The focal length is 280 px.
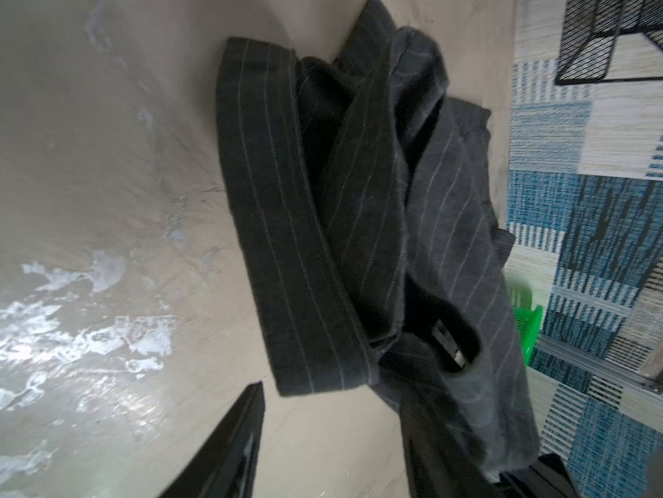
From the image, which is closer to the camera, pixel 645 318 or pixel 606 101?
pixel 606 101

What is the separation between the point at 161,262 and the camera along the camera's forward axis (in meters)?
0.154

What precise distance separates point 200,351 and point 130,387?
0.039 m

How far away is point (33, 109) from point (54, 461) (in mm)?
161

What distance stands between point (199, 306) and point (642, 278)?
2.653 ft

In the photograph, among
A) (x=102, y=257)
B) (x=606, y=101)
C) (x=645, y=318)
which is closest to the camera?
(x=102, y=257)

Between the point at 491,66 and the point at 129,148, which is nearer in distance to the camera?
the point at 129,148

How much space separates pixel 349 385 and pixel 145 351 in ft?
0.429

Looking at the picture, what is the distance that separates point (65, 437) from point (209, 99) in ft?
0.596

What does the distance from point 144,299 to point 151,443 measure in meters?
0.094

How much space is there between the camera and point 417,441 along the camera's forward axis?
0.287 ft

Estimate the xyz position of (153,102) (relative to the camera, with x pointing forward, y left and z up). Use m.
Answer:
(0.133, 0.086, 0.066)

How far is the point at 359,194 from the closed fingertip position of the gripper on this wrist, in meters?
0.073

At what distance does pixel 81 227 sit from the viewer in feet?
0.418

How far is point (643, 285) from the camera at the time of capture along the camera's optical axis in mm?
568

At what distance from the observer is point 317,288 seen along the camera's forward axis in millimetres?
106

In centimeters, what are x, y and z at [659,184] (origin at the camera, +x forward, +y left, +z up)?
(44.4, -52.8, 9.7)

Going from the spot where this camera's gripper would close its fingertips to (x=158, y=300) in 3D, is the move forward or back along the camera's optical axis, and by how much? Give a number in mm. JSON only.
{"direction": "forward", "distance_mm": 64}

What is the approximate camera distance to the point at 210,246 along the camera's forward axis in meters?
0.172

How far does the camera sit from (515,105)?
1.601ft

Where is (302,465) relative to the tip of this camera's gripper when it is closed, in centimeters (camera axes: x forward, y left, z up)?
(21.5, 3.1, -17.3)

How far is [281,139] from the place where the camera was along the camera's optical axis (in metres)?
0.120

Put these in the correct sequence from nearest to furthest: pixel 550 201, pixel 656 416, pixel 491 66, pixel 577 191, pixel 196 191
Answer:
pixel 196 191, pixel 491 66, pixel 577 191, pixel 550 201, pixel 656 416

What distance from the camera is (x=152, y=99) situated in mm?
132

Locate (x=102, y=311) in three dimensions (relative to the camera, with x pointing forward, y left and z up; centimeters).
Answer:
(14.2, 11.6, -3.0)

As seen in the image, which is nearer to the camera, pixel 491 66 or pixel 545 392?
pixel 491 66

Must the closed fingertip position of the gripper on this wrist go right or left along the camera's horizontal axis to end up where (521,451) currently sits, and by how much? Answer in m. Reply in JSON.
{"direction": "right", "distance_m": 0.105}
